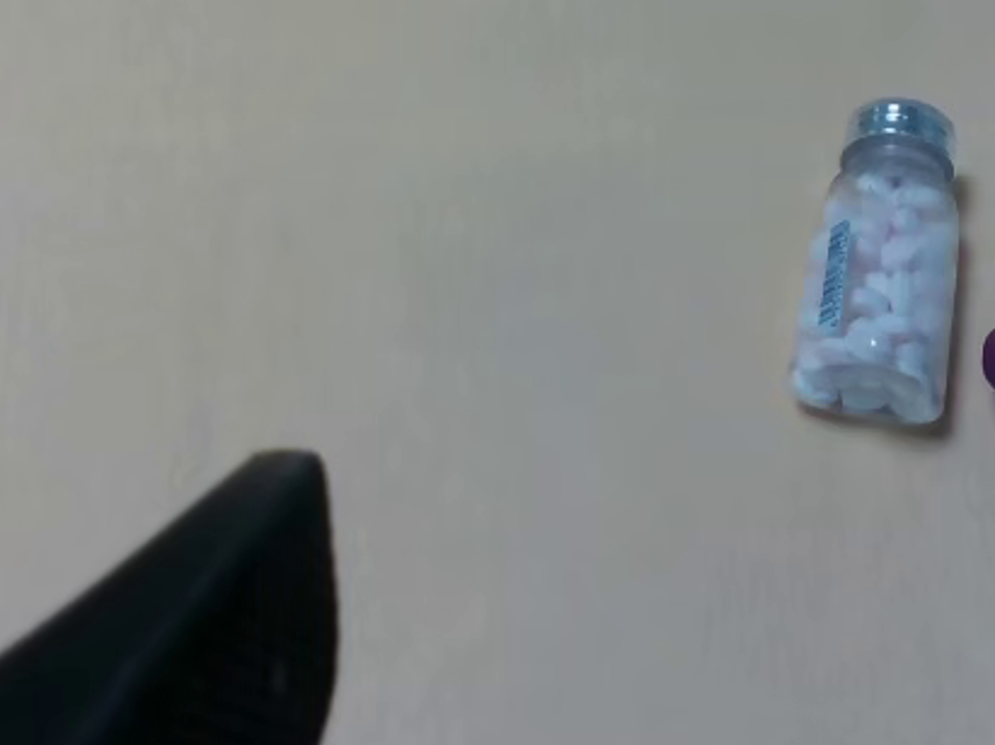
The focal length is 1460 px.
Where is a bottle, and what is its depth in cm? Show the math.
Pixel: (872, 339)
Edge pixels: (864, 417), (896, 99)
Size in the image = √((896 − 864)² + (417 − 99)²) = 320 px
Physical size ≈ 8.4 cm
Depth = focal length × physical size / size in the image = 1460 × 8.4 / 320 = 38.3 cm
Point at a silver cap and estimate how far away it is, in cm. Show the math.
Pixel: (899, 119)
Edge pixels: (851, 121), (955, 141)
Size in the image = √((955 − 851)² + (141 − 121)²) = 106 px
Physical size ≈ 2.8 cm
Depth = focal length × physical size / size in the image = 1460 × 2.8 / 106 = 38.6 cm
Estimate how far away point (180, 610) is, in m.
0.092
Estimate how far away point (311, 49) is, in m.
0.425
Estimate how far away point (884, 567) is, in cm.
34.5
